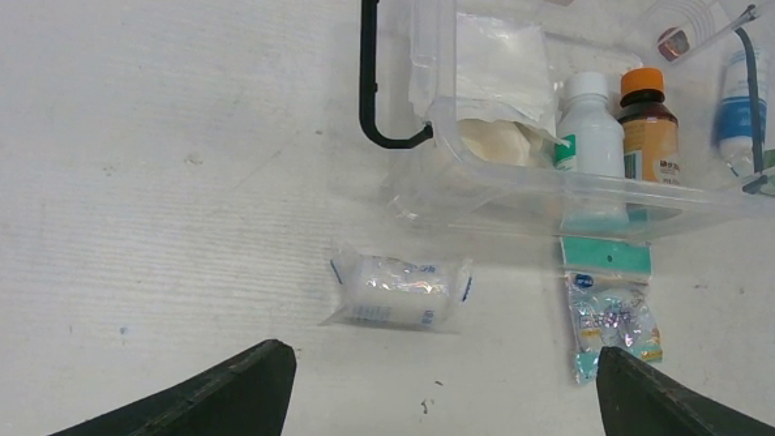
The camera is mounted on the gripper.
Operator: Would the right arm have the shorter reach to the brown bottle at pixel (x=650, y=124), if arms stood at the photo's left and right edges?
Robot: yes
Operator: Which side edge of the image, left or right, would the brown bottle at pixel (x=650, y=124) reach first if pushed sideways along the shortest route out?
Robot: right
